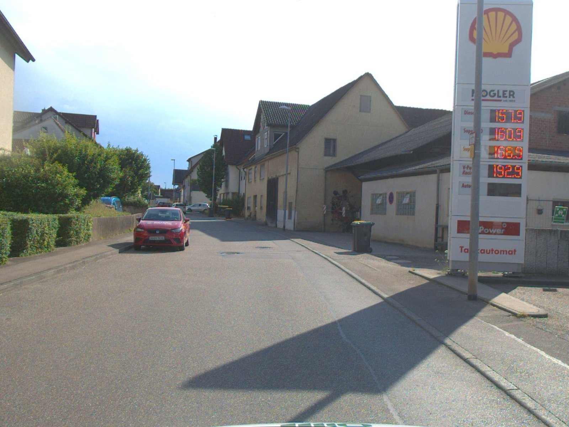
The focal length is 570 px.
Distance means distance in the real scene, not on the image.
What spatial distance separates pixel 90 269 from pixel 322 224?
1090 inches

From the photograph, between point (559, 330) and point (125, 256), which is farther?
point (125, 256)

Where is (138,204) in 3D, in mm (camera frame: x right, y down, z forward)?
(-12693, -752, 50265)

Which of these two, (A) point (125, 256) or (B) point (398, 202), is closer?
(A) point (125, 256)

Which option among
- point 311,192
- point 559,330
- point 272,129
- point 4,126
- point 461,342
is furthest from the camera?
point 272,129

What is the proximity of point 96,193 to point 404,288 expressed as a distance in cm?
1436

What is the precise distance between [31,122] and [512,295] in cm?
7573

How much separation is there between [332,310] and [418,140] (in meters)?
23.3

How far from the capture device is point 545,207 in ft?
65.4

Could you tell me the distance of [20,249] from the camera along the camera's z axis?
1466 cm

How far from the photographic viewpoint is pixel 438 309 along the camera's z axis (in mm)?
8479

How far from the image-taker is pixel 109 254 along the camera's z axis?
17271 mm

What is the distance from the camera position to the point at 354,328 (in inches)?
289

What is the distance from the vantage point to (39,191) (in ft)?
60.1

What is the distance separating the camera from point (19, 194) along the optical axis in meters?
18.1

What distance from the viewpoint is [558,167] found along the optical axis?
20.0m

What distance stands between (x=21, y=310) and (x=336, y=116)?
34135 millimetres

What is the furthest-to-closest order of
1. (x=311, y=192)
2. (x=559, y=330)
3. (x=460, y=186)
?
1. (x=311, y=192)
2. (x=460, y=186)
3. (x=559, y=330)

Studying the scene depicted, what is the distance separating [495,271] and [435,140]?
15994 millimetres

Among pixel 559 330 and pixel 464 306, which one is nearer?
pixel 559 330

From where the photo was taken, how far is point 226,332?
701 cm

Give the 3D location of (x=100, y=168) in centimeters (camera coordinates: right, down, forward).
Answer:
(-673, -156, 2115)

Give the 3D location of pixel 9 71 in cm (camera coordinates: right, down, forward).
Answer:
(-1219, -600, 2568)
